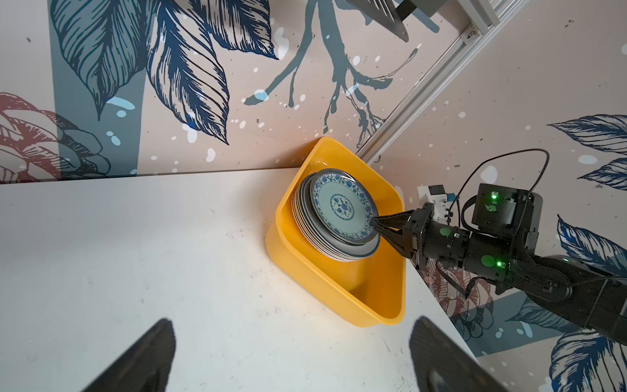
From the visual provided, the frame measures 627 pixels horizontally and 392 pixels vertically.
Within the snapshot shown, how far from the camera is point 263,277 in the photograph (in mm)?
389

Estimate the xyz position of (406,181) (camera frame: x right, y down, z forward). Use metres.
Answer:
(0.239, -0.038, 0.693)

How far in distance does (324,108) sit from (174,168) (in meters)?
0.305

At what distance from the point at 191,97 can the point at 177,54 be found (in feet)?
0.199

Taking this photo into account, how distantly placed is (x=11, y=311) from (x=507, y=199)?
1.827 ft

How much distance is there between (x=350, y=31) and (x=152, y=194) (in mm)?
383

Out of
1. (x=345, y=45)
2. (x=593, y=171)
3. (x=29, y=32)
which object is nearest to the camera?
(x=29, y=32)

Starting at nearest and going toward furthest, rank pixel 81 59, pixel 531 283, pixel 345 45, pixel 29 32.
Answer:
1. pixel 29 32
2. pixel 81 59
3. pixel 531 283
4. pixel 345 45

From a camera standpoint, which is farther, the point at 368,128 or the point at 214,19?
the point at 368,128

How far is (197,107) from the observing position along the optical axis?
0.355 meters

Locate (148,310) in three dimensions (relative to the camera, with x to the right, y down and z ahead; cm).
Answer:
(-18.6, 12.0, 28.0)

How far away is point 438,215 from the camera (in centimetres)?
46.1

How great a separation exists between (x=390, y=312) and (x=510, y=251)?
0.179m

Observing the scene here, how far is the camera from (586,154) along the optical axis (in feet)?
1.541

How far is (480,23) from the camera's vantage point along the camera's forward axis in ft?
1.598

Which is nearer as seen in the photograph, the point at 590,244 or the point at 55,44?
the point at 55,44

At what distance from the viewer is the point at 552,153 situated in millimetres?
497

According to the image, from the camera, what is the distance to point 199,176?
1.392 feet

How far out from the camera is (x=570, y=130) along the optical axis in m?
0.479

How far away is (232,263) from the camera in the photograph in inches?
14.66

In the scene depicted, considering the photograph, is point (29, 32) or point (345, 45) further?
point (345, 45)

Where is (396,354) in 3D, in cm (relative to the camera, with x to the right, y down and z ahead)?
(13.5, 24.4, 45.4)

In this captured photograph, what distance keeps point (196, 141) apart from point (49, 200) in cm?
19.4
